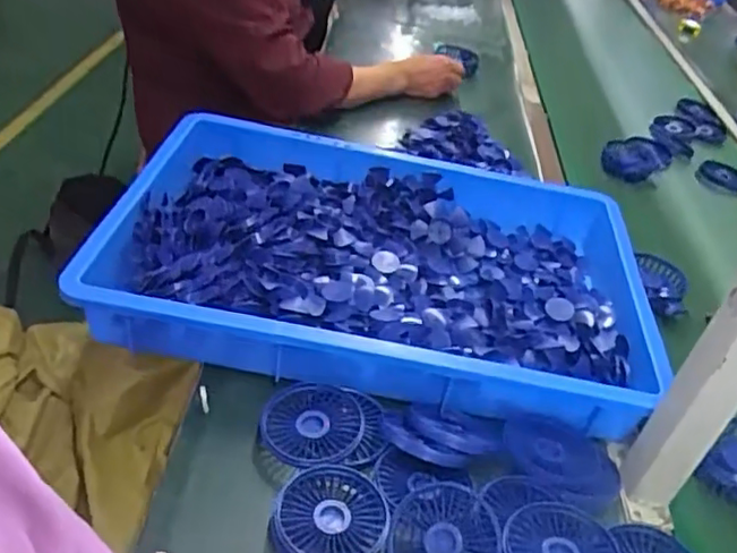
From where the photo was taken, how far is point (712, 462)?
62.3 centimetres

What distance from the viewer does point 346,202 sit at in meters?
0.815

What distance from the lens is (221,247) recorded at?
0.712 metres

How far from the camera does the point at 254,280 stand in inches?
26.19

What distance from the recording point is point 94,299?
1.961 ft

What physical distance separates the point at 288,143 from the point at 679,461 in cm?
54.8

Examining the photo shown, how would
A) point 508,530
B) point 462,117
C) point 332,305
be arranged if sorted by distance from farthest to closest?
point 462,117
point 332,305
point 508,530

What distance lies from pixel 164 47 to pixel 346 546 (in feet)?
2.861

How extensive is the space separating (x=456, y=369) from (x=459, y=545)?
147 mm

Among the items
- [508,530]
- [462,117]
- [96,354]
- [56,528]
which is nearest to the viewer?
[56,528]

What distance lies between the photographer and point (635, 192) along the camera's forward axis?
110.3cm

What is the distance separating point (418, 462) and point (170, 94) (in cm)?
85.6

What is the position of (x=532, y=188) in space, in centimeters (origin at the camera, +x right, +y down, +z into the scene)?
(20.4, -10.9, 85.2)

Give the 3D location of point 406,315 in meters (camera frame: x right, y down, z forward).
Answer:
(0.038, 0.039, 0.685)

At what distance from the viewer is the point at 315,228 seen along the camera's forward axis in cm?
76.7

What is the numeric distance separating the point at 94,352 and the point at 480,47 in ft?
2.943

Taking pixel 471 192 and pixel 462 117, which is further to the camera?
pixel 462 117

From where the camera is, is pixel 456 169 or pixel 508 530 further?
pixel 456 169

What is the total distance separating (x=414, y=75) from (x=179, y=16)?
1.212ft

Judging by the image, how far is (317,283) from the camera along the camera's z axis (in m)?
0.705

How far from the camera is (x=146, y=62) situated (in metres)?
1.165

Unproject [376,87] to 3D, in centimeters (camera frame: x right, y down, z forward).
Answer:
(1.3, -31.2, 114.1)

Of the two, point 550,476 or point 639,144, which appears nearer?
point 550,476
